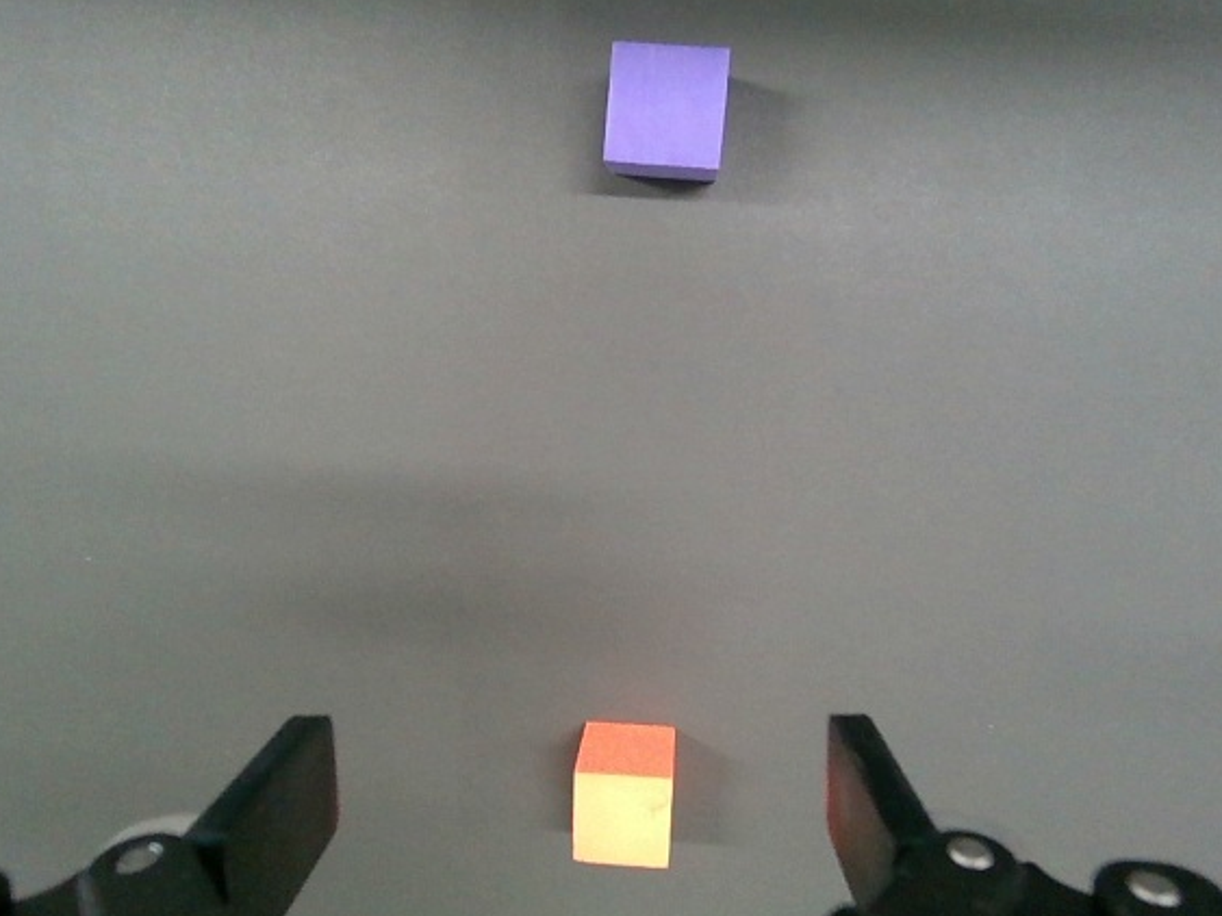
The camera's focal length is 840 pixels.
Operator: is the orange block at pixel x=621, y=819 down or up from the purple block at pixel x=665, y=118 in the frame
Robot: down
Operator: Is the 3 inches opening of the gripper too small for the orange block at pixel x=621, y=819?
Robot: no
